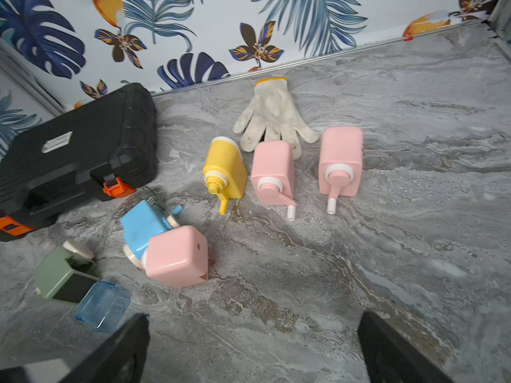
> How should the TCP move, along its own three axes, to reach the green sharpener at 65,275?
285 mm left, 159 mm down, 187 mm forward
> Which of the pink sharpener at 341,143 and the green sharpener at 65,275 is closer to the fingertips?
the pink sharpener
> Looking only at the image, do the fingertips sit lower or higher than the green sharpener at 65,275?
lower
